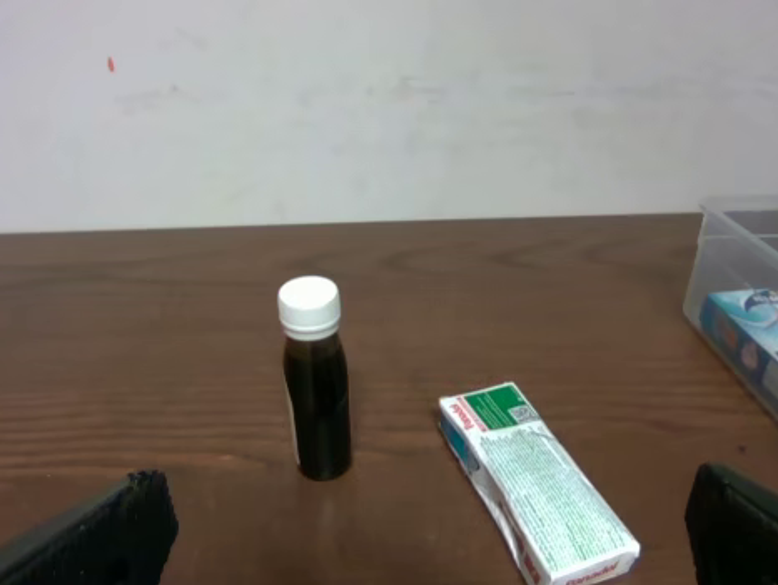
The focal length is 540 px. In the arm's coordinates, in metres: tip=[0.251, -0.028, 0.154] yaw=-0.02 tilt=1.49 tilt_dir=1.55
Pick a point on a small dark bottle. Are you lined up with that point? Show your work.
Small dark bottle: pixel (318, 393)
Going straight down, the gripper lands: below the image
Error right in the image ≈ -0.046 m
Error up in the image ≈ 0.146 m
Image right, in the arm's axes = (cos(yaw), sin(yaw)) = (cos(-0.02), sin(-0.02)) = (1.000, -0.020)
Image up, in the arm's axes = (-sin(yaw), cos(yaw)) = (0.020, 1.000)
Move = error right × image right + error up × image up = -0.046 × (1.000, -0.020) + 0.146 × (0.020, 1.000) = (-0.043, 0.147) m
Target = tip + move = (0.251, -0.028) + (-0.043, 0.147) = (0.208, 0.119) m
Length of the move = √((-0.043)² + 0.147²) = 0.153 m
Lined up (within 0.02 m)? 0.153 ≥ 0.02, so no
